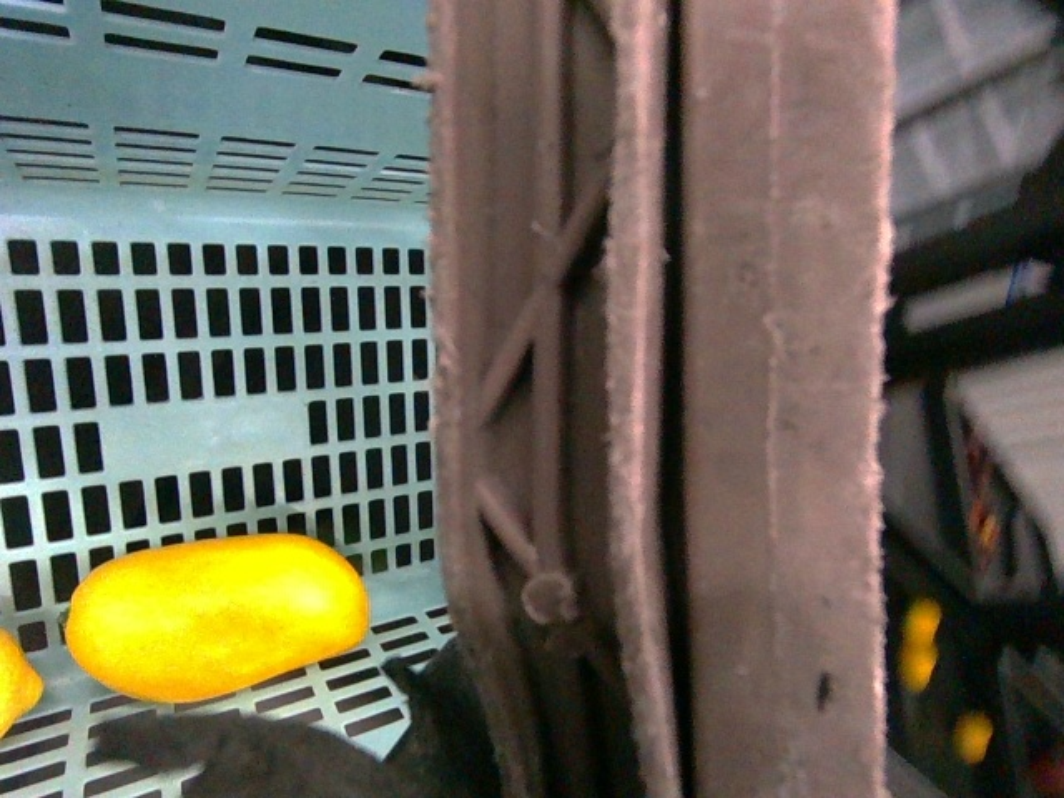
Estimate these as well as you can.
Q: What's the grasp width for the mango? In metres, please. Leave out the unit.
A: 0.061
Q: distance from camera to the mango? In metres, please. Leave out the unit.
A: 0.256
